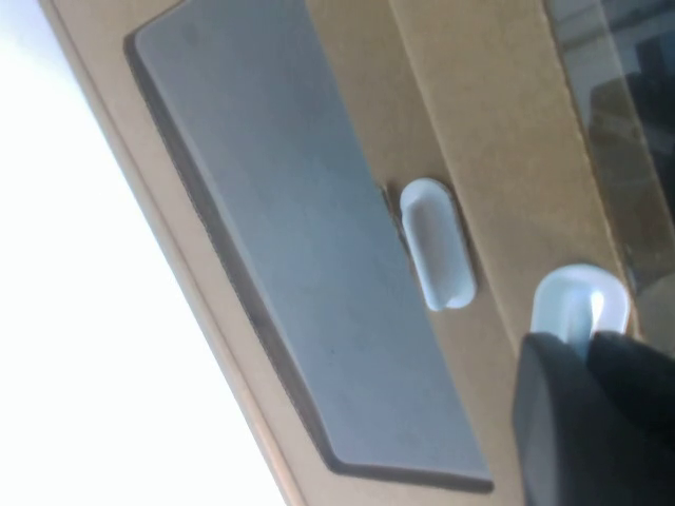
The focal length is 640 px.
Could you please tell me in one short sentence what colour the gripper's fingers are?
The gripper's fingers are dark grey.

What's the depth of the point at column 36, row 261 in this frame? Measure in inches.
8.7in

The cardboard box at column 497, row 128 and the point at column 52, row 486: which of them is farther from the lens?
the point at column 52, row 486

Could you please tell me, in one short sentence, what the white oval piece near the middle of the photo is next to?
It is next to the large grey panel, at its right edge.

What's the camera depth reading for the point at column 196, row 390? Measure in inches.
10.3in

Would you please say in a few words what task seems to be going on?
Gripping or pulling a white handle

